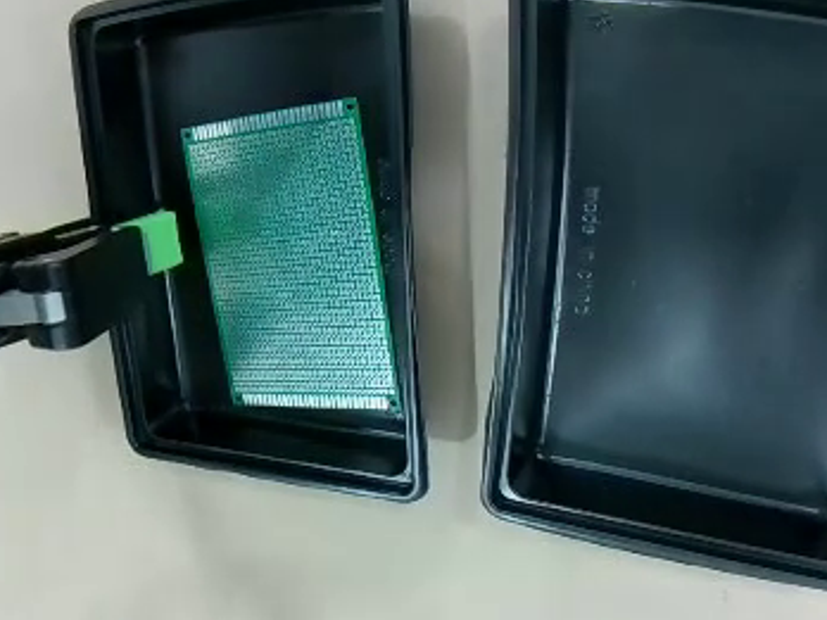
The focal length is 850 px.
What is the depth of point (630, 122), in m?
0.25
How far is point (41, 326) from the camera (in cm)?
24.6
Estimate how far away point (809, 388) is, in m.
0.26
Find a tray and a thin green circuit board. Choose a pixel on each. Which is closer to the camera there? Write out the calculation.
Tray: pixel (745, 127), depth ≈ 23.6 cm
Thin green circuit board: pixel (276, 179), depth ≈ 31.9 cm
Comparison: 23.6 < 31.9
Closer to the camera: tray
